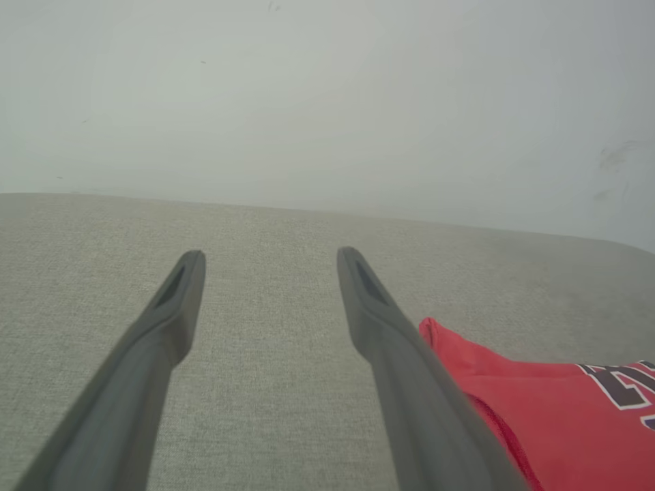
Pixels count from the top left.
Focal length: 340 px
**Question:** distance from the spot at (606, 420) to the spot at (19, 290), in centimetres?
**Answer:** Around 43.2 centimetres.

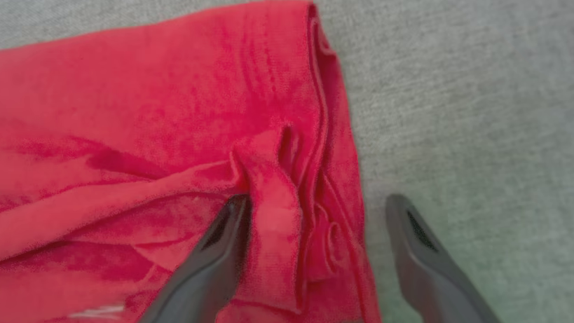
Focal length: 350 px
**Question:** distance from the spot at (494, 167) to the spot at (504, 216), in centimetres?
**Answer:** Around 1.4 centimetres.

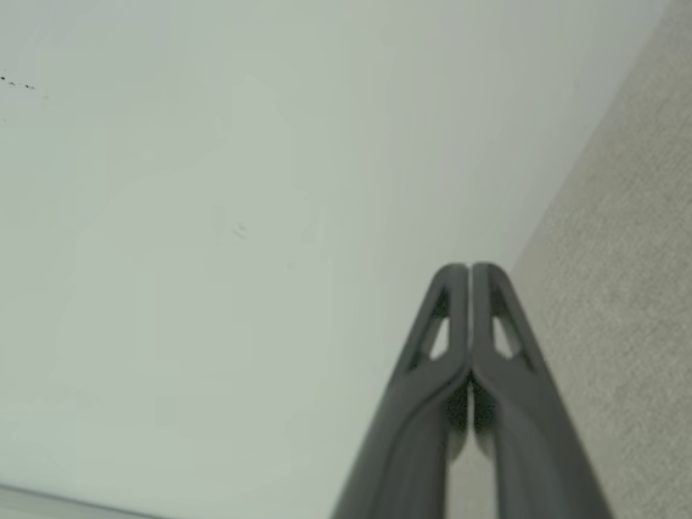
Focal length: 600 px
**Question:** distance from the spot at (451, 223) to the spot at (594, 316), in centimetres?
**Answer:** Around 40.2 centimetres.

